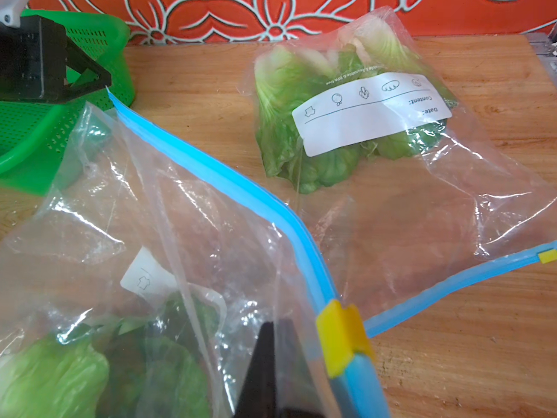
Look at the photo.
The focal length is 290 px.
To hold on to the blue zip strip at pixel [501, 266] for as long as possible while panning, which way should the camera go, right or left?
right
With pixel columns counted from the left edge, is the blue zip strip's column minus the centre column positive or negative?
positive
